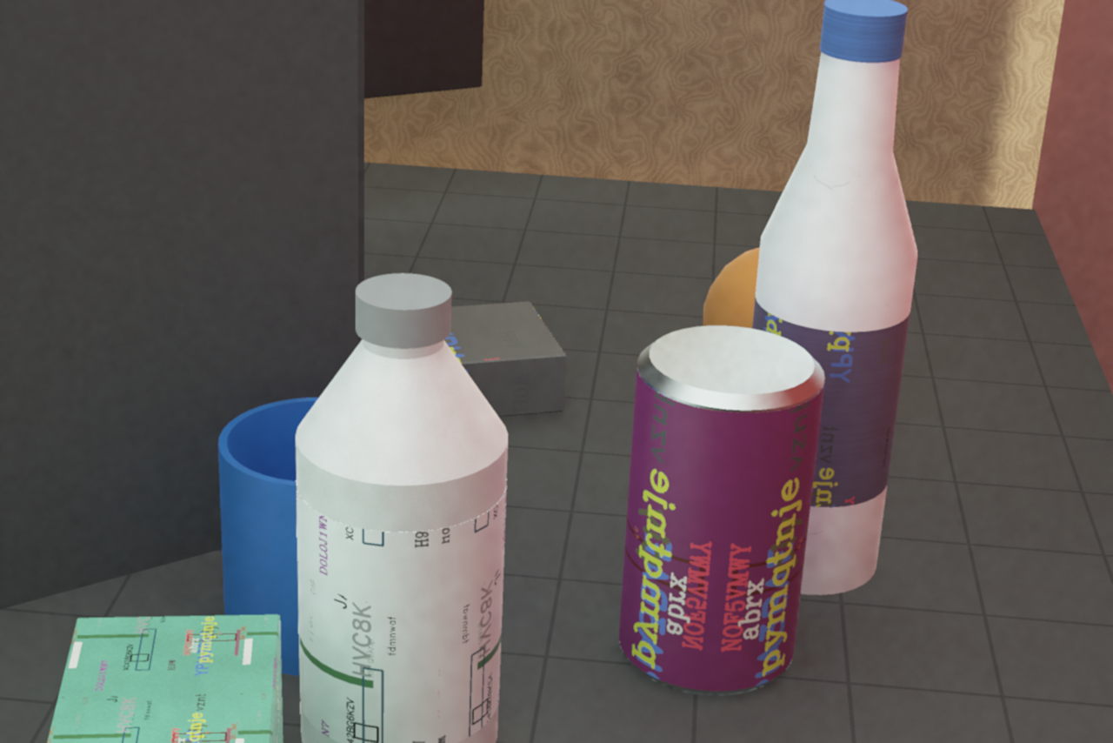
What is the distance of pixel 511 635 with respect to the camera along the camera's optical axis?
2.331ft

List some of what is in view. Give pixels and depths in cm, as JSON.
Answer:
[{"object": "can", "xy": [718, 507], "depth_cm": 64.2}]

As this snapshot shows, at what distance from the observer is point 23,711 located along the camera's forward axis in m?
0.65

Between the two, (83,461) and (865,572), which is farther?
(865,572)

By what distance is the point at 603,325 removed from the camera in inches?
38.76

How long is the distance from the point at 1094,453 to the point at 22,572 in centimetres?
48.5

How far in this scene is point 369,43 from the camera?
1.06 metres

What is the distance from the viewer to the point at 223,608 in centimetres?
71.9

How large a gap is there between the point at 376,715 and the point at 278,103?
235 mm

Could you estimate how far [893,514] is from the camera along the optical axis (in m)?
0.81

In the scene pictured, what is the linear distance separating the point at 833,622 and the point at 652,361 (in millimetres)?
149

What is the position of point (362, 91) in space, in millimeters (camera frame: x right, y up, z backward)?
(-75, 108, -720)

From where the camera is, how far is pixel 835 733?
66.2cm

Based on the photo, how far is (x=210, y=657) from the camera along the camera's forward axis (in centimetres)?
56.3

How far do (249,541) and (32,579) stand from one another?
10.6 cm

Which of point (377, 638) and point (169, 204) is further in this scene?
point (169, 204)

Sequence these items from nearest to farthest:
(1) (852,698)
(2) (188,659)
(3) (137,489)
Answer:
1. (2) (188,659)
2. (1) (852,698)
3. (3) (137,489)

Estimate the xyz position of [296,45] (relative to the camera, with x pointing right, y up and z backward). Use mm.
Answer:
(-97, 121, -693)
